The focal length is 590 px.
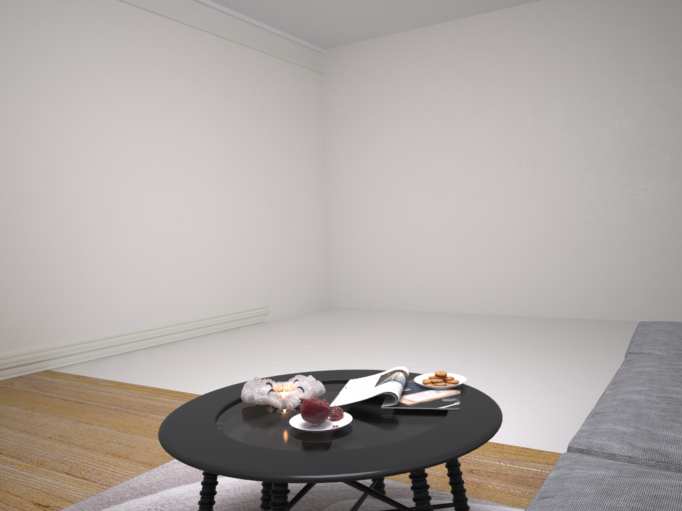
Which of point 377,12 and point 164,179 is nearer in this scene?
point 164,179

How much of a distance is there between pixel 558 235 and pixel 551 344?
65.6 inches

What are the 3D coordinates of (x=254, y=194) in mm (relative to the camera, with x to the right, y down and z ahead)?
(-1167, -654, 6265)

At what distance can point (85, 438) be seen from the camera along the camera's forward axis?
110 inches

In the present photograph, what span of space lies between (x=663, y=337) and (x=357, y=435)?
60.5 inches

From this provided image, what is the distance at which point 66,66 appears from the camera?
14.7 ft

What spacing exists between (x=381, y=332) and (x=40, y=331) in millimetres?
2795

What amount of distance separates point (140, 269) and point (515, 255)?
3695 millimetres

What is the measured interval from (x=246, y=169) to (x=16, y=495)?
4.34 metres

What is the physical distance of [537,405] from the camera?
3122 millimetres

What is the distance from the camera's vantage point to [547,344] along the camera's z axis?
468 centimetres

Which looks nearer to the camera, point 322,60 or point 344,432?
point 344,432

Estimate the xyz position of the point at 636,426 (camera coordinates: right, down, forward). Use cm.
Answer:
(67, 42, 145)

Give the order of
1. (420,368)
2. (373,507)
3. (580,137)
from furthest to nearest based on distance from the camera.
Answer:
(580,137)
(420,368)
(373,507)

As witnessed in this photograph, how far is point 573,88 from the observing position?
230 inches

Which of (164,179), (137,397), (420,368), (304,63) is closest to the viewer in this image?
(137,397)

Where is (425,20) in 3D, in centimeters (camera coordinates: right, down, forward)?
(66, -256, 640)

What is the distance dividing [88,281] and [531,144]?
436cm

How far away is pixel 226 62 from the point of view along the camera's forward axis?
5923 millimetres

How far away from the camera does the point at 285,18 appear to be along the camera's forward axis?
6.22m

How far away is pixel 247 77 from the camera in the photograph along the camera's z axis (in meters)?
6.18

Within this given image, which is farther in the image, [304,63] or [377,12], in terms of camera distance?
[304,63]

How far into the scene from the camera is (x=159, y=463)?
247cm
